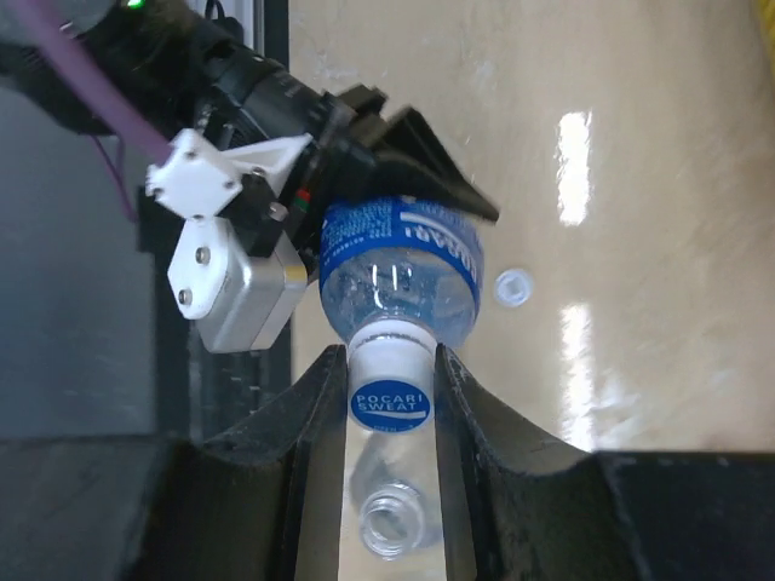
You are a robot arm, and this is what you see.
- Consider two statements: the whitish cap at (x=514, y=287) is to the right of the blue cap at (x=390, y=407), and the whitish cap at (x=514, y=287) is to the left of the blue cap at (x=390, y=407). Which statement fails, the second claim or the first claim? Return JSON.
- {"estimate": "the second claim"}
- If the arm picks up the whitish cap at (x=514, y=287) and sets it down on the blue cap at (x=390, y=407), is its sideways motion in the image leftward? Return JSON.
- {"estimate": "yes"}
